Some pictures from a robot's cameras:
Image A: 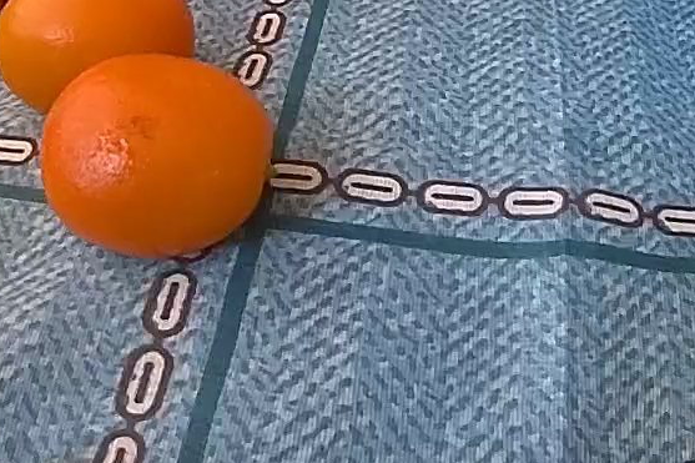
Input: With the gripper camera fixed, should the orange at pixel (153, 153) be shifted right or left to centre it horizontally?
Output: right
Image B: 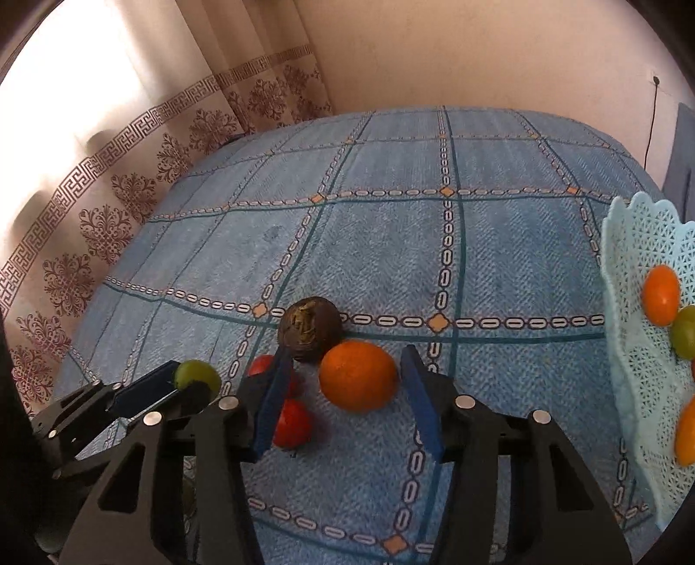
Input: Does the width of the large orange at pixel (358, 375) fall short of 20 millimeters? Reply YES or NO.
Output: NO
